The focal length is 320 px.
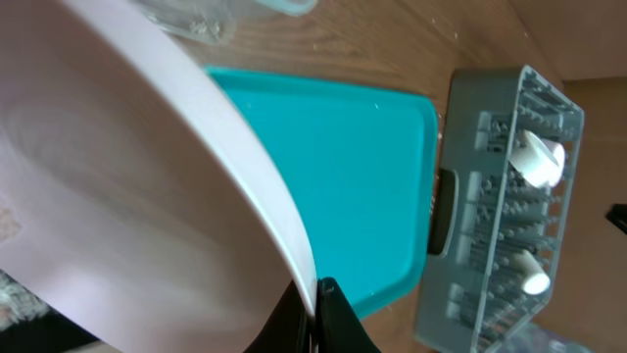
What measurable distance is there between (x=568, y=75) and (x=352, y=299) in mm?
933

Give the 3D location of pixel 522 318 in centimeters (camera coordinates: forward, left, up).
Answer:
(68.2, -45.1, -30.4)

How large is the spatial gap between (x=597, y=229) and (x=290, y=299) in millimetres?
1129

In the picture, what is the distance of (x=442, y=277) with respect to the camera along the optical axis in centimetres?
53.8

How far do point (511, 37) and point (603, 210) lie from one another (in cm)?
57.6

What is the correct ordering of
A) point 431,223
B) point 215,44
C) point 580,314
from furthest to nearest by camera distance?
point 580,314
point 431,223
point 215,44

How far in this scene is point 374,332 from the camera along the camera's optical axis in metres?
0.49

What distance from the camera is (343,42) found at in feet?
1.18

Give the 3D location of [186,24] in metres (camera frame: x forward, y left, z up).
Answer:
(0.246, 0.100, 0.120)

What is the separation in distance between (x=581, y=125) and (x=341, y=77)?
708 millimetres

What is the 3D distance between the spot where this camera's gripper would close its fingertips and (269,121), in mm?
234

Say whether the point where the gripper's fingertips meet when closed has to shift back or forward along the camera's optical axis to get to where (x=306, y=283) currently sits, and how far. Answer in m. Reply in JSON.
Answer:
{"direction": "back", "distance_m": 0.023}

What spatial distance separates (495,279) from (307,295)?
675 mm

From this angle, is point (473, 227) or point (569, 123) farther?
point (569, 123)

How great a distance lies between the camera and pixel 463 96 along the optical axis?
20.32 inches

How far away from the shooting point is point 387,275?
0.48m

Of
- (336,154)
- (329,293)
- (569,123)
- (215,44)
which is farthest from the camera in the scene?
(569,123)

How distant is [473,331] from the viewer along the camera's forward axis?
0.50 metres

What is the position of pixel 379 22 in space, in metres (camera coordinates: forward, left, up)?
(0.394, -0.081, 0.193)

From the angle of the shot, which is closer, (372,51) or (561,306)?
(372,51)

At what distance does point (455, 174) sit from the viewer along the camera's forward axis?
52.3 cm

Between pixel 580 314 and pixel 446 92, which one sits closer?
pixel 446 92

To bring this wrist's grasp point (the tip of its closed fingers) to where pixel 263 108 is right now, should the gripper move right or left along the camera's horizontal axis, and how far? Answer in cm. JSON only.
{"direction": "left", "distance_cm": 4.8}

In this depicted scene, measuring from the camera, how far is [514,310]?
0.68m

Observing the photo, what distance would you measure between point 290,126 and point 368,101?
124mm

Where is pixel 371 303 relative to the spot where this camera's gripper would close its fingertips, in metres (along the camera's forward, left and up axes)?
(0.365, -0.084, -0.149)

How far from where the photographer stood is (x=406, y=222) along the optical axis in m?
0.50
